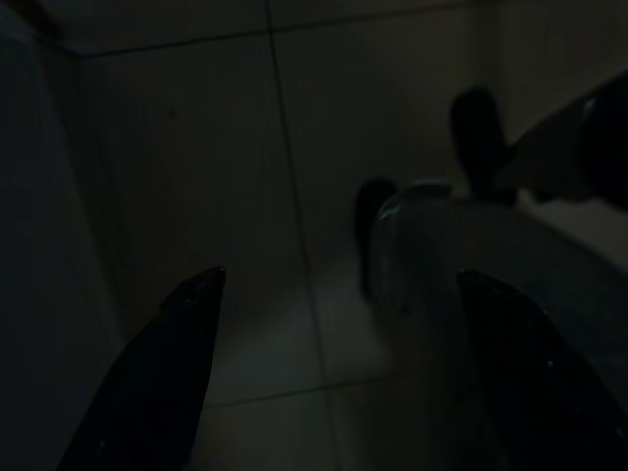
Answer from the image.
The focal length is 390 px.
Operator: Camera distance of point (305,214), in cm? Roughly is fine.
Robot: 61 centimeters.
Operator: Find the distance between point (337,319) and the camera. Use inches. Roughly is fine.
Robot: Close to 26 inches.
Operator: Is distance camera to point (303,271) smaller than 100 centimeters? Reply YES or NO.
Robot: YES.
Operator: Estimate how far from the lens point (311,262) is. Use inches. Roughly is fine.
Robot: It's 25 inches away.
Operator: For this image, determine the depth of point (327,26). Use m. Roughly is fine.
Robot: It's about 0.55 meters away.
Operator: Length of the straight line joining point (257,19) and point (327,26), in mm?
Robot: It comes to 98 millimeters.
